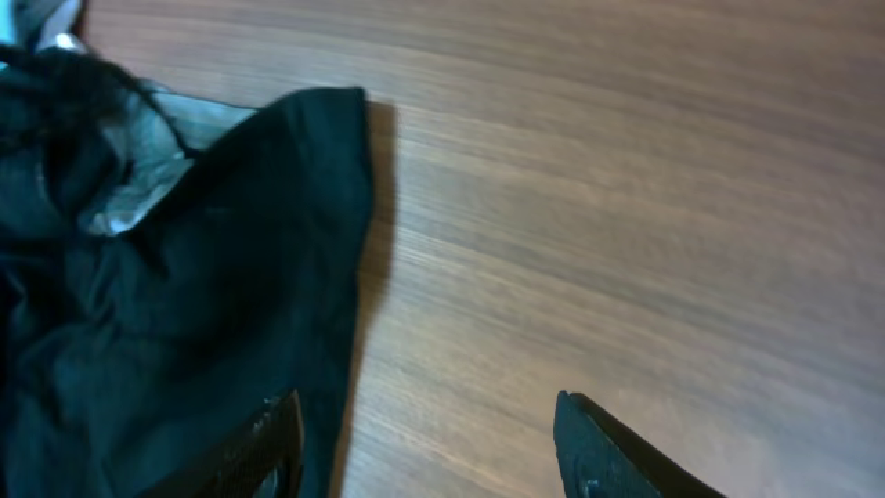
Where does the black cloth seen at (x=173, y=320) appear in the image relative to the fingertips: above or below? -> Above
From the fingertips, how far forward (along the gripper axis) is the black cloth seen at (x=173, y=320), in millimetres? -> 239 mm
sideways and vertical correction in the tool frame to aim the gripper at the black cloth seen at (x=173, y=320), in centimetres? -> Left 22.2 cm and down 13.8 cm
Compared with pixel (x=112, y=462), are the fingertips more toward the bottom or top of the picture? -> Top
